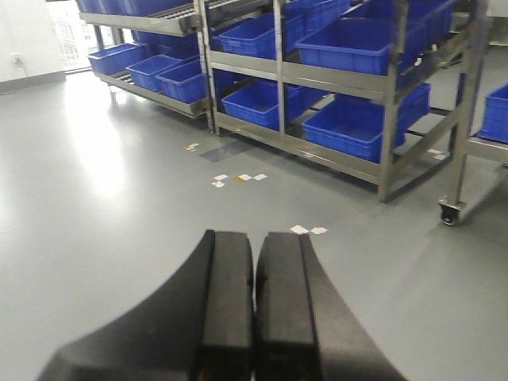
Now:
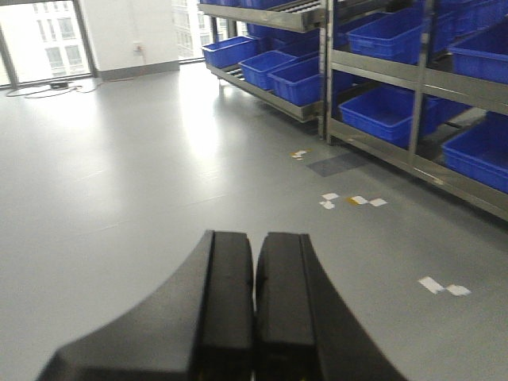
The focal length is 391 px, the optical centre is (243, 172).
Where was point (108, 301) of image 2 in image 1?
[111, 274]
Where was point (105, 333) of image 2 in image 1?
on the gripper
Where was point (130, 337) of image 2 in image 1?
on the gripper
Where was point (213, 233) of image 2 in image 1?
on the gripper
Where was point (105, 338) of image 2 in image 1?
on the gripper
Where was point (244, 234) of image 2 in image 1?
on the gripper
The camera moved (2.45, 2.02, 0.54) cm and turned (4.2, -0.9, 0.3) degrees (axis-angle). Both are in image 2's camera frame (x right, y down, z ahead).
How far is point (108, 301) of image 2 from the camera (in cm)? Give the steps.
Same point in image 1: (111, 274)
Lens distortion: small
Corrected for the turn = (111, 274) rotated by (-4.2, 0.9, -0.3) degrees = (116, 305)
Disparity in x = 116 - 108 = 8 px, too small to triangulate
Estimated depth ≈ 142.6 cm
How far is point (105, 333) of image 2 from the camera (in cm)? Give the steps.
Same point in image 1: it moves with the camera, so can't triangulate
Estimated depth ≈ 7.4 cm
